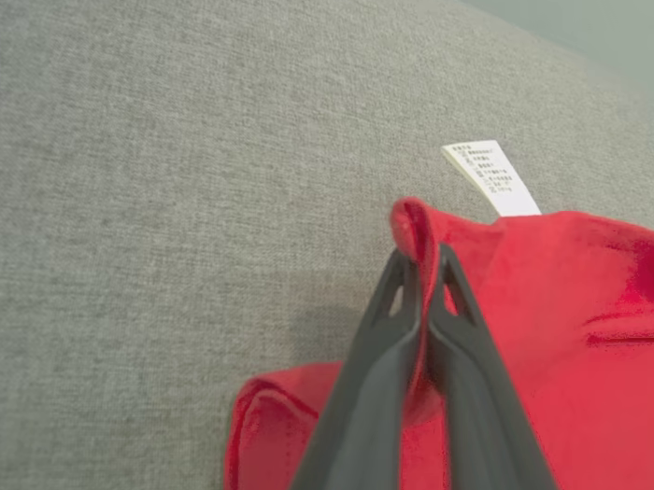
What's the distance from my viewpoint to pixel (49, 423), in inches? It's roughly 4.4 inches from the lens.
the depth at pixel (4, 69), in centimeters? Maybe 14.9 centimeters.
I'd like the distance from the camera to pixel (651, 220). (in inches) 9.1 inches or so.
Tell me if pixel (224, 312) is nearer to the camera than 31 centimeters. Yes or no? yes
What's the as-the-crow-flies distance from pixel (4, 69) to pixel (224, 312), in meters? ~0.099 meters
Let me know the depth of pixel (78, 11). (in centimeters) The camera is 16.8 centimeters from pixel (78, 11).
